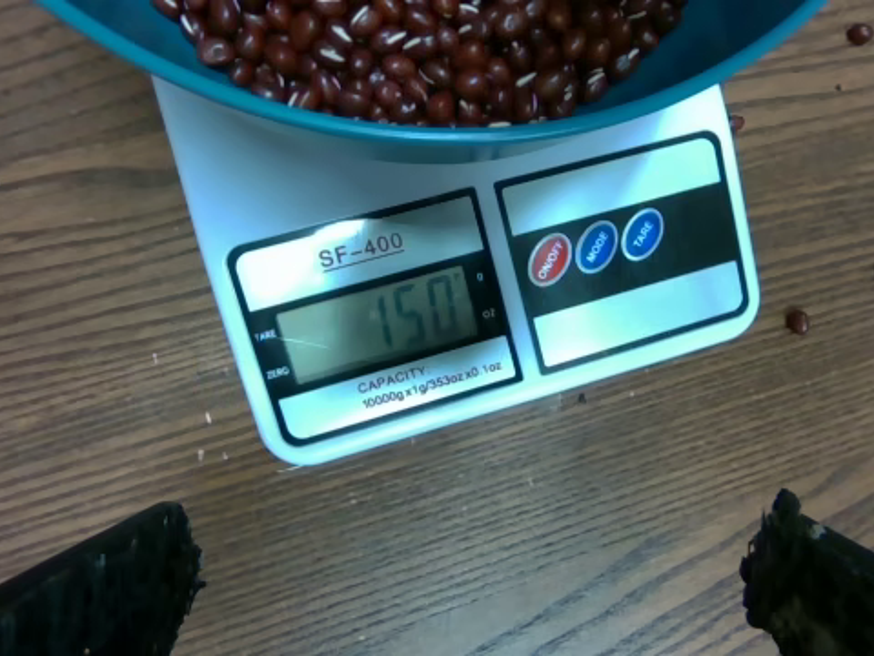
**Question:** I need to center on the scale at 441,290. Shift left or right?
**Answer:** Left

**Question:** How far should I advance the hand so its fingertips are level with the scale at 441,290 (centimetres)?
**Answer:** 8.1 centimeters

